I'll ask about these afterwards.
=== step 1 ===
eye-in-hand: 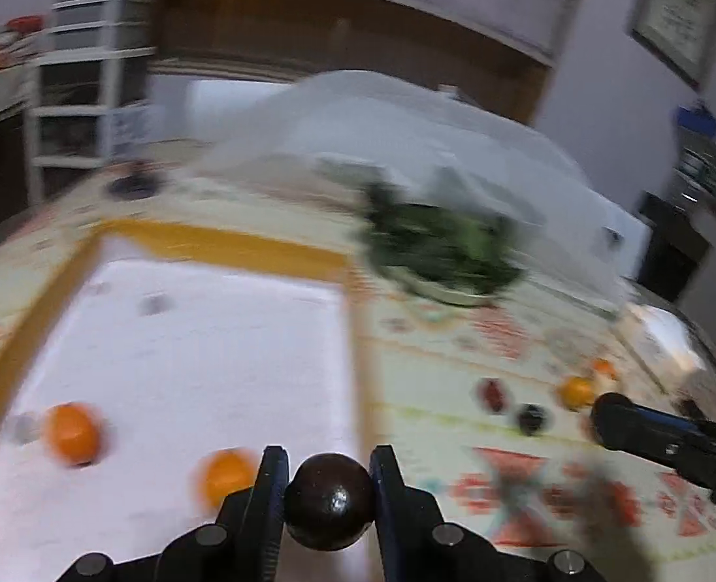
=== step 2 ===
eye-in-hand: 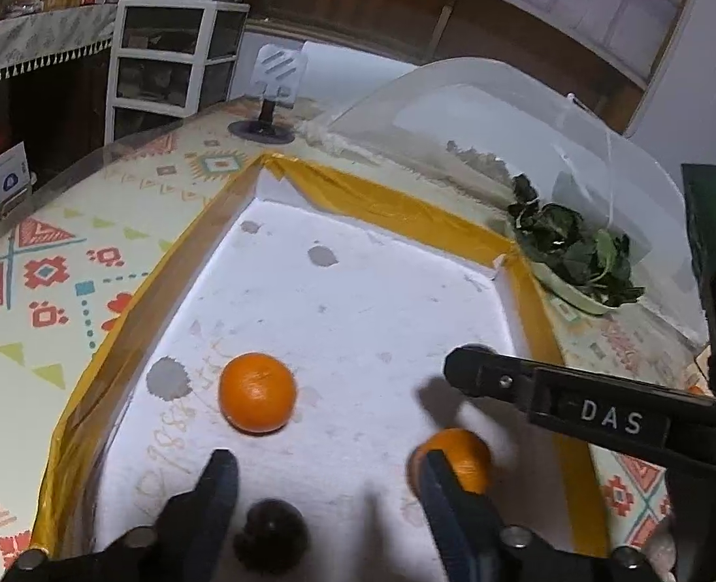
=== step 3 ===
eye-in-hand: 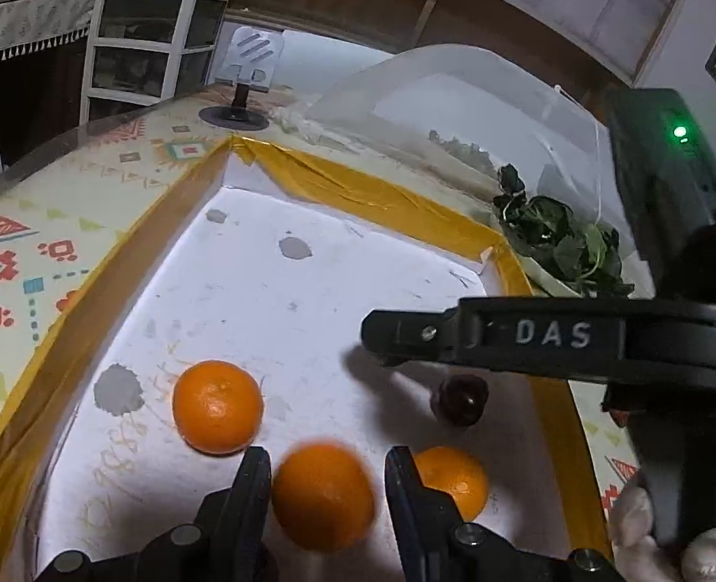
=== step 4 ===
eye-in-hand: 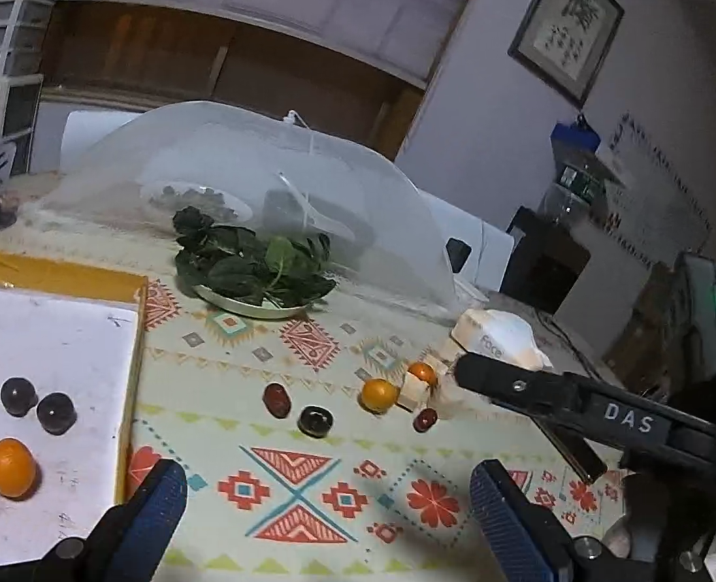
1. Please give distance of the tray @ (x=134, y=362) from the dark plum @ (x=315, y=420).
Roughly 15.6 cm in a straight line.
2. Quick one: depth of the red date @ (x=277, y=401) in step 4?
Maybe 32.4 cm.
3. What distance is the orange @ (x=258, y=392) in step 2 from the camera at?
Somewhere near 15.6 cm.
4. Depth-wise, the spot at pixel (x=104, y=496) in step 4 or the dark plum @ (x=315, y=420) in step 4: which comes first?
The spot at pixel (x=104, y=496) in step 4 is in front.
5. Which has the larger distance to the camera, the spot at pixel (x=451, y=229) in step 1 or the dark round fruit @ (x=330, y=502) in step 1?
The spot at pixel (x=451, y=229) in step 1 is further away.
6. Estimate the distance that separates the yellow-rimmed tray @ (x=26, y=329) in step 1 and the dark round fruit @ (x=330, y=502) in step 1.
Around 23.8 cm, point to point.
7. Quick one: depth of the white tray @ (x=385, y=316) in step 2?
The depth is 26.3 cm.
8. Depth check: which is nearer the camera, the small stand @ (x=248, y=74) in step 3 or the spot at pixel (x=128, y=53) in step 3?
The small stand @ (x=248, y=74) in step 3 sits closer.
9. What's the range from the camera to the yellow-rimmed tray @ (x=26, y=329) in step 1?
That's 19.7 cm.
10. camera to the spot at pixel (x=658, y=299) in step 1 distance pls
Approximately 83.0 cm.
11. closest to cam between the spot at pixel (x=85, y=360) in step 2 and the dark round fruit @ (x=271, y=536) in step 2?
The dark round fruit @ (x=271, y=536) in step 2 is nearer.
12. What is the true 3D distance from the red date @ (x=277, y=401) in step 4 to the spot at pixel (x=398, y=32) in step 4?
That's roughly 152.1 cm.
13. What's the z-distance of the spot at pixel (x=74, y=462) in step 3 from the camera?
I'd say 11.1 cm.
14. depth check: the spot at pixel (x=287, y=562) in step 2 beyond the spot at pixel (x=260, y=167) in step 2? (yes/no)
no
